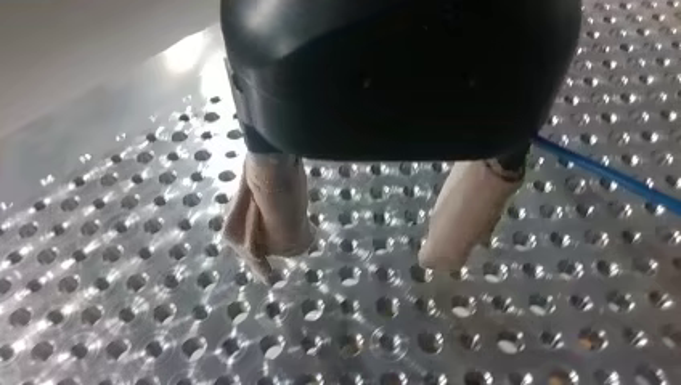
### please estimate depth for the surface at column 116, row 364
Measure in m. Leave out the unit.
0.173

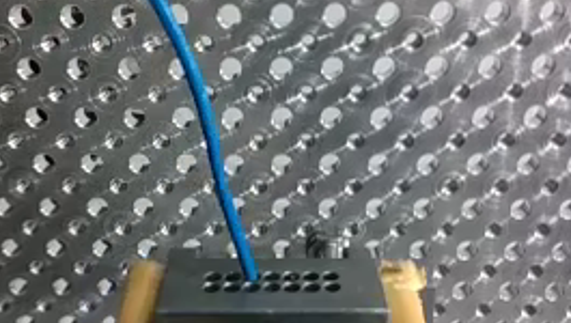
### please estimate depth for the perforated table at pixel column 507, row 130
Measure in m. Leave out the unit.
0.272

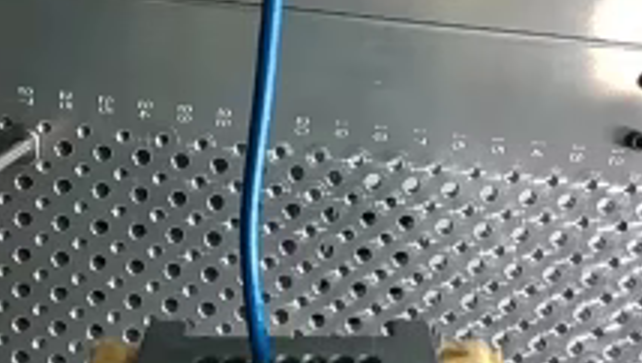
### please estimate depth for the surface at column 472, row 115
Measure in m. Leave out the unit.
0.438

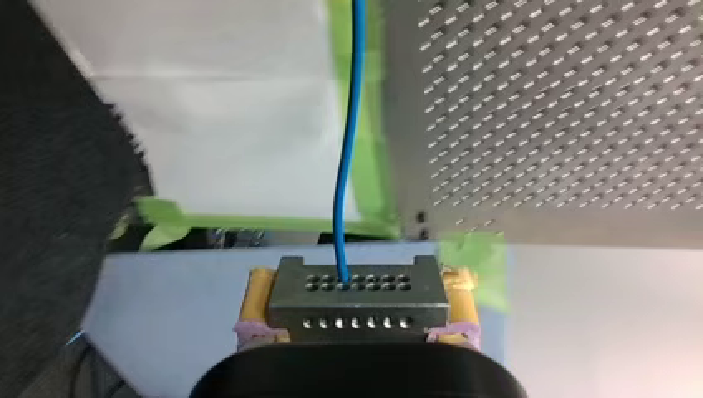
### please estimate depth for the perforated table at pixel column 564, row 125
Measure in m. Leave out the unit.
0.419

